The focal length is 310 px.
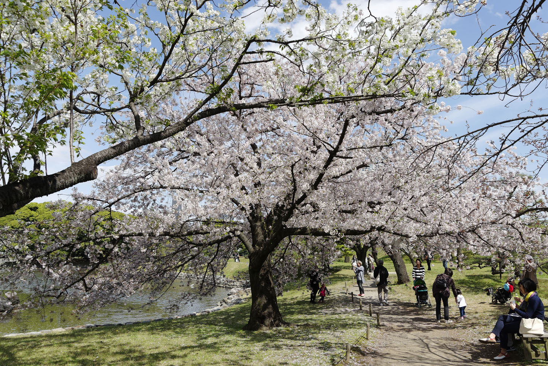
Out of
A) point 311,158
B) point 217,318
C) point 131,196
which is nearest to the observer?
point 311,158

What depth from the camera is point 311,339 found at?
30.8 ft

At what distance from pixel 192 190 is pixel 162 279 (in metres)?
6.26

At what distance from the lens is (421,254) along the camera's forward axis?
67.3 ft

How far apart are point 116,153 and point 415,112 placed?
9646mm

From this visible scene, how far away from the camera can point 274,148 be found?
40.7 feet

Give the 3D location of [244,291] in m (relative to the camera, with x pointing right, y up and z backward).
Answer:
(-2.58, -9.63, -27.09)

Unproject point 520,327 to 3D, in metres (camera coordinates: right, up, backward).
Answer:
(5.35, -3.13, -6.64)

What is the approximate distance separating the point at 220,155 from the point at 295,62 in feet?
11.3

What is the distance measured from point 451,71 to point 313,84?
730cm

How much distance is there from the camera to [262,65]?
37.5 ft

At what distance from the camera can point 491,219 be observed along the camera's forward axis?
36.3 feet

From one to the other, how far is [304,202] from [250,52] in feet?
16.0

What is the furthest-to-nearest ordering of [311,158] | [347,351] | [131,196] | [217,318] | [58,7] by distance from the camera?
1. [217,318]
2. [131,196]
3. [311,158]
4. [347,351]
5. [58,7]

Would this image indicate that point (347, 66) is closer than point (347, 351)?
No

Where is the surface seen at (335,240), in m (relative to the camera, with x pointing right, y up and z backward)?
(2.19, -2.07, -10.97)

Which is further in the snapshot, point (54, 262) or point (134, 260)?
point (134, 260)

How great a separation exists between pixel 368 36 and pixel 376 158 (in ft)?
13.8

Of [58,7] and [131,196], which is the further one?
[131,196]

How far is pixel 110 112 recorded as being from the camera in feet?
22.7

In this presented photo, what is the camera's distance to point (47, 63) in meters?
6.07

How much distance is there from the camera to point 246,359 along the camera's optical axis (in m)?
7.55

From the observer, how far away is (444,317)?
1188 cm
